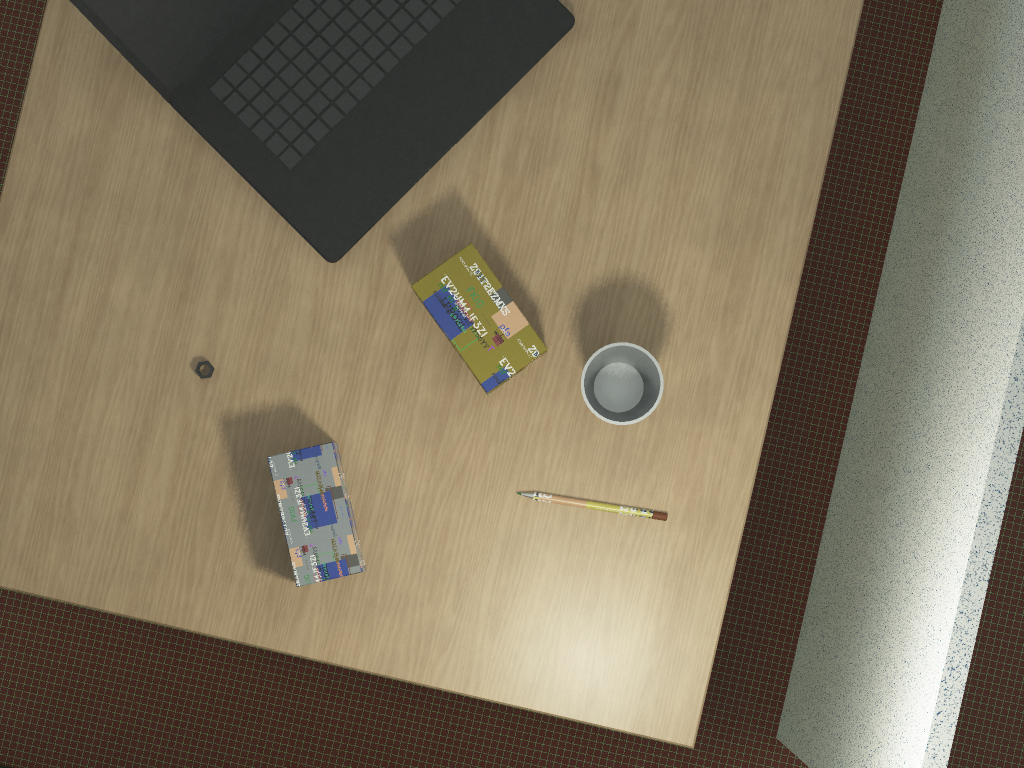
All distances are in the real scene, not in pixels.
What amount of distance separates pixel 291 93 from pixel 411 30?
0.131 meters

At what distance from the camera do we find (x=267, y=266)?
9.309ft

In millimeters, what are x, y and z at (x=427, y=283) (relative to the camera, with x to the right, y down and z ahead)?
(-80, -95, 2771)

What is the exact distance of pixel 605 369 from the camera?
2.829 metres

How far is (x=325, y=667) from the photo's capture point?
3478mm

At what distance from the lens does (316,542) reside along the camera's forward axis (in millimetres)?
2747

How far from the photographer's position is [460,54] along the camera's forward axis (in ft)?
9.297

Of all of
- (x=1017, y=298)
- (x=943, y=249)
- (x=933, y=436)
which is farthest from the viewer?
(x=943, y=249)

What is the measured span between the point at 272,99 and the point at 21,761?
3.376 feet

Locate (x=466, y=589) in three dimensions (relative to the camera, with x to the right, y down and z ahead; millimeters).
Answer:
(-44, 199, 2825)

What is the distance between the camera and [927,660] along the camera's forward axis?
2.451 meters

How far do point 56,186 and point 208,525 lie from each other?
0.361 m

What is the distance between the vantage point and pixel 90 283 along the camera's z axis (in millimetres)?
2837

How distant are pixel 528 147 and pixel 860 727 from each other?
0.642 meters

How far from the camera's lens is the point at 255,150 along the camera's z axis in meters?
2.830

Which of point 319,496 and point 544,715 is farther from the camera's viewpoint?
point 544,715

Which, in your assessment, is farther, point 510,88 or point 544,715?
point 544,715
